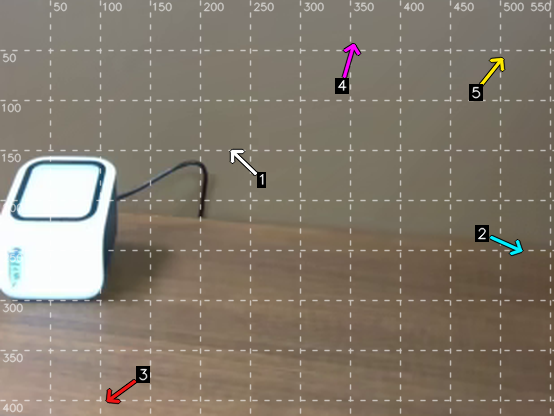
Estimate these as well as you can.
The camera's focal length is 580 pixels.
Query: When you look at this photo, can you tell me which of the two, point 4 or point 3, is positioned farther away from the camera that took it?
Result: point 4
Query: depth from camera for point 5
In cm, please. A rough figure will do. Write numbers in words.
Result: fifty-five centimetres
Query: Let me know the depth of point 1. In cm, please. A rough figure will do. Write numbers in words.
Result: sixty-two centimetres
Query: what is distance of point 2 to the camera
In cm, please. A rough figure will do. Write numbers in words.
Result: sixty-one centimetres
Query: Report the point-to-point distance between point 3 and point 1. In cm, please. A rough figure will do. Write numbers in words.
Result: thirty-two centimetres
